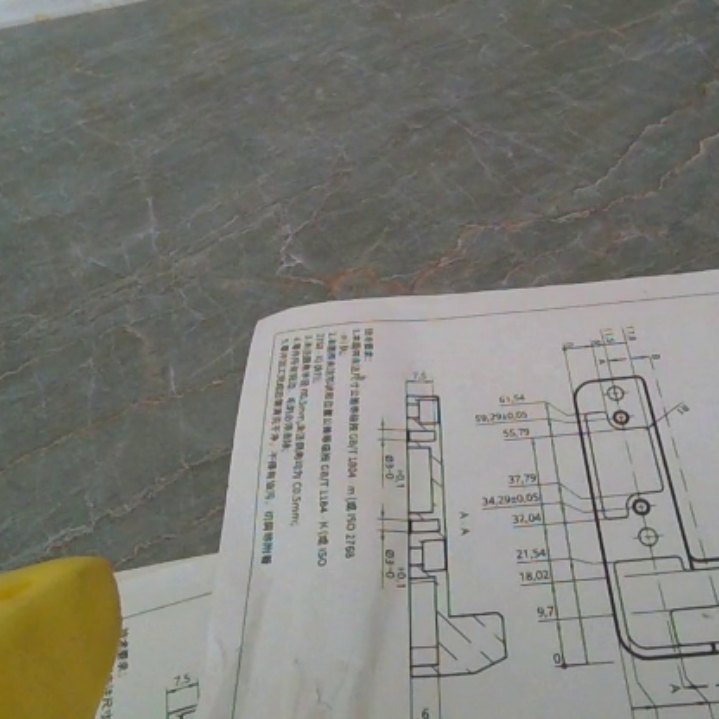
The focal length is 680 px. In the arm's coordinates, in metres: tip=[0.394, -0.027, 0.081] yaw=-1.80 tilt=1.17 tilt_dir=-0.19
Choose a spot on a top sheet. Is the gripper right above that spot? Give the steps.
Top sheet: at (586, 498)
Spot straight below the gripper: (488, 702)
Offset right in the picture ≈ 0.026 m
Offset up in the picture ≈ 0.045 m
Picture right, in the arm's axes = (cos(yaw), sin(yaw)) = (cos(-1.80), sin(-1.80)) = (-0.227, -0.974)
Picture up, in the arm's axes = (-sin(yaw), cos(yaw)) = (0.974, -0.227)
Move = offset right × picture right + offset up × picture up = 0.026 × (-0.227, -0.974) + 0.045 × (0.974, -0.227) = (0.038, -0.036) m
Goal = tip + move = (0.394, -0.027) + (0.038, -0.036) = (0.432, -0.063) m
Distance to move = √(0.038² + (-0.036)²) = 0.052 m
Lined up (within 0.02 m)? 0.052 ≥ 0.02, so no
